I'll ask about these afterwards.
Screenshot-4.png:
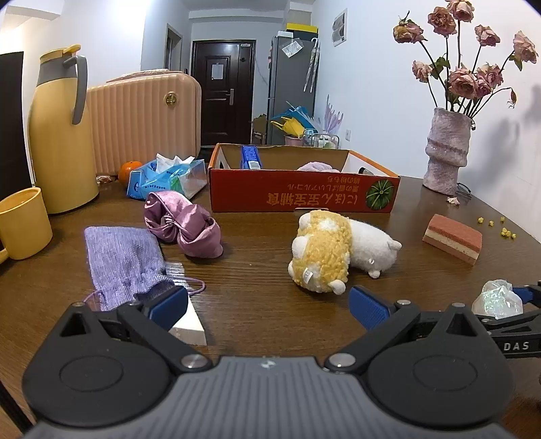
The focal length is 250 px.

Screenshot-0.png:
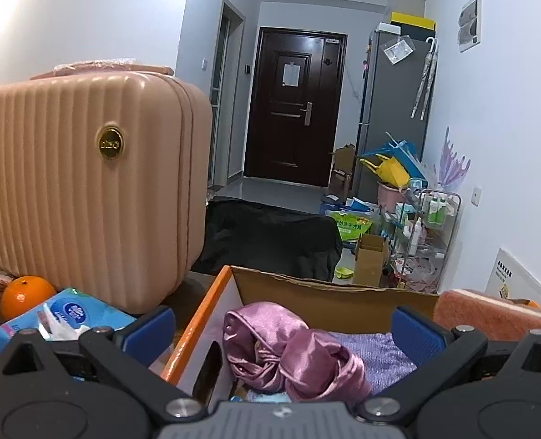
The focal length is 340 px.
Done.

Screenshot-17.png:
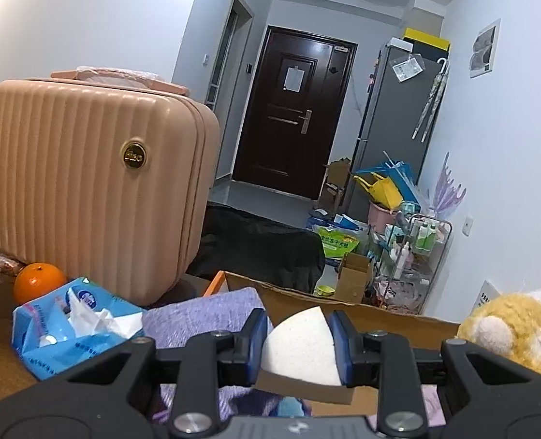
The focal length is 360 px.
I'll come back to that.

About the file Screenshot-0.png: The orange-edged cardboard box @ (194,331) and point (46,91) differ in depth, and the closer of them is the orange-edged cardboard box @ (194,331).
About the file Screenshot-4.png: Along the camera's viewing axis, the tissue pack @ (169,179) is 41 centimeters out.
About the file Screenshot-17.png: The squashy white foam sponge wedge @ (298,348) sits 13 centimeters from the camera.
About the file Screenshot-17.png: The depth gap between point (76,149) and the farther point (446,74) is 216 centimeters.
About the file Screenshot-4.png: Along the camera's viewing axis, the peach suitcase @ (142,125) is 48 centimeters out.
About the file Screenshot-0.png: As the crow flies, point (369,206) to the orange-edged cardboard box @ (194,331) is 260 centimeters.
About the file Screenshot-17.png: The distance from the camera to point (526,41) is 123 centimeters.
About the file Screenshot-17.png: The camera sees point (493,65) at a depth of 159 centimeters.
